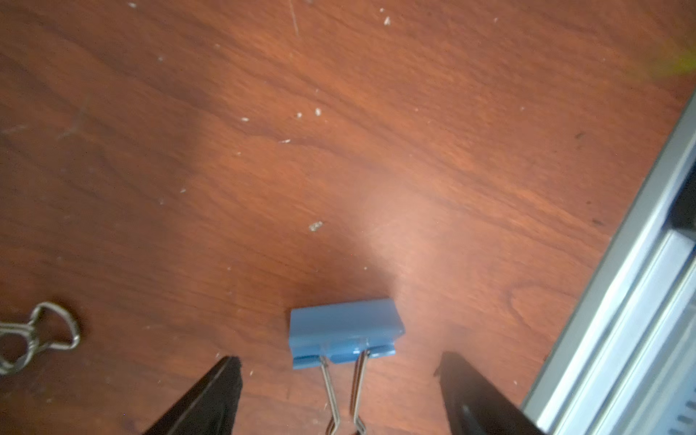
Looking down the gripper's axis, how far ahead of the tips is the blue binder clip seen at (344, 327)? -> ~20 millimetres.
